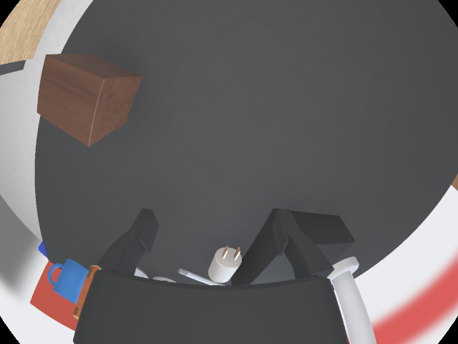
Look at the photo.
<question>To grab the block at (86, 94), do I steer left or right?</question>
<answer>left</answer>
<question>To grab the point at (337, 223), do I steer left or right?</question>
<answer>right</answer>
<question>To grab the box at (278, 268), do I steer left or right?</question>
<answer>right</answer>
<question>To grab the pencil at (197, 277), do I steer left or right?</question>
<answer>left</answer>
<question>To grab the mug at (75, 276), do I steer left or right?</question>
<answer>left</answer>
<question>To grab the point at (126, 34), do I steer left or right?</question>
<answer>left</answer>
